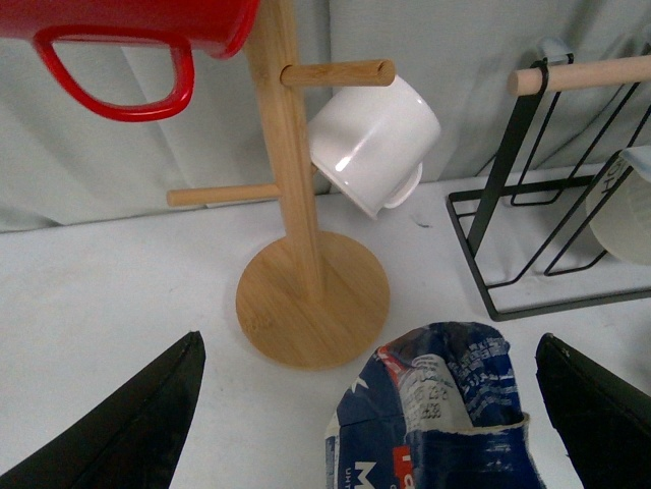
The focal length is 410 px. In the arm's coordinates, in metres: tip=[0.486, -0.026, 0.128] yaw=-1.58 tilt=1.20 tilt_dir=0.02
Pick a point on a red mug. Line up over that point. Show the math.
Red mug: pixel (133, 15)
Spot straight below the gripper: (353, 428)
Error right in the picture ≈ -0.062 m
Error up in the picture ≈ 0.073 m
Picture right, in the arm's axes = (cos(yaw), sin(yaw)) = (cos(-1.58), sin(-1.58)) = (-0.009, -1.000)
Picture up, in the arm's axes = (-sin(yaw), cos(yaw)) = (1.000, -0.009)
Move = error right · picture right + error up · picture up = -0.062 · (-0.009, -1.000) + 0.073 · (1.000, -0.009) = (0.074, 0.061) m
Target = tip + move = (0.486, -0.026) + (0.074, 0.061) = (0.560, 0.035) m
Length of the move = √(0.074² + 0.061²) = 0.096 m
Already lined up (within 0.02 m)? 0.096 ≥ 0.02, so no
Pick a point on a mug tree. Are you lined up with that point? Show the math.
Mug tree: pixel (296, 204)
Spot straight below the gripper: (353, 428)
Error right in the picture ≈ -0.029 m
Error up in the picture ≈ 0.117 m
Picture right, in the arm's axes = (cos(yaw), sin(yaw)) = (cos(-1.58), sin(-1.58)) = (-0.009, -1.000)
Picture up, in the arm's axes = (-sin(yaw), cos(yaw)) = (1.000, -0.009)
Move = error right · picture right + error up · picture up = -0.029 · (-0.009, -1.000) + 0.117 · (1.000, -0.009) = (0.117, 0.028) m
Target = tip + move = (0.486, -0.026) + (0.117, 0.028) = (0.603, 0.002) m
Length of the move = √(0.117² + 0.028²) = 0.120 m
Lined up (within 0.02 m)? 0.120 ≥ 0.02, so no
